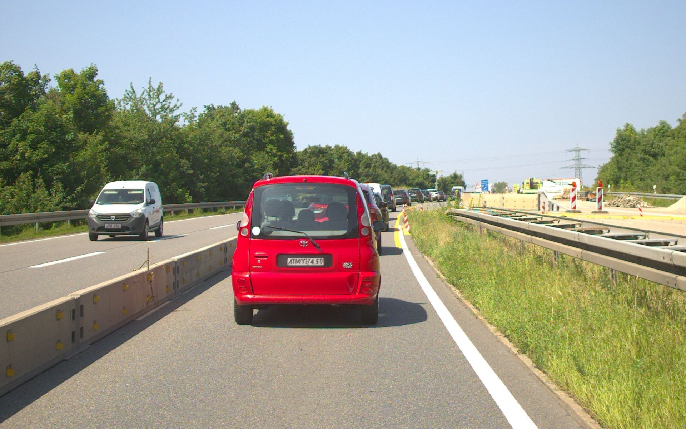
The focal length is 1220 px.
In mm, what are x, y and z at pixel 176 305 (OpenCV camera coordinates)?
(-2124, 1219, 15797)

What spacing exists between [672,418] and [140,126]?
6643 cm

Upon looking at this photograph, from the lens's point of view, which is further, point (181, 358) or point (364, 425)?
point (181, 358)

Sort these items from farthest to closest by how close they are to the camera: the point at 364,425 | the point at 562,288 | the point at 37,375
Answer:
the point at 562,288 > the point at 37,375 > the point at 364,425

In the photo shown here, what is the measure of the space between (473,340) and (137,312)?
3660 millimetres

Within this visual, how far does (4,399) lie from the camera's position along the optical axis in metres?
8.60

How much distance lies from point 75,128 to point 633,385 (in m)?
49.6

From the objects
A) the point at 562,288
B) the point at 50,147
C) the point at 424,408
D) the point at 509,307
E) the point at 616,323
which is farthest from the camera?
the point at 50,147

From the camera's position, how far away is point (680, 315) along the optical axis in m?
10.5

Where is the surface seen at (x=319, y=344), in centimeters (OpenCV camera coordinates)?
(-21, 131, 1198)

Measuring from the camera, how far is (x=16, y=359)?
885 centimetres

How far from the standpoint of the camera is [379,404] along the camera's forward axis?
28.3 ft

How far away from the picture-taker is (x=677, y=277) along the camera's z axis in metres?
9.73

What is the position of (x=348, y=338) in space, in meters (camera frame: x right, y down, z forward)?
(0.08, 1.31, 12.56)

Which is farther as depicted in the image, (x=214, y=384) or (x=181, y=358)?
(x=181, y=358)

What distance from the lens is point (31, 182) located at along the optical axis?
47258mm

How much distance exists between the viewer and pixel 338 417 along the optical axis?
27.0ft

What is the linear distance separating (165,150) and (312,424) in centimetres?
6524

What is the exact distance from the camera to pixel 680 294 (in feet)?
36.8

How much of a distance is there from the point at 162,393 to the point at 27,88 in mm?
46976

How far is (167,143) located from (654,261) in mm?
63730

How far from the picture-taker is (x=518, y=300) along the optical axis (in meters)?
13.0
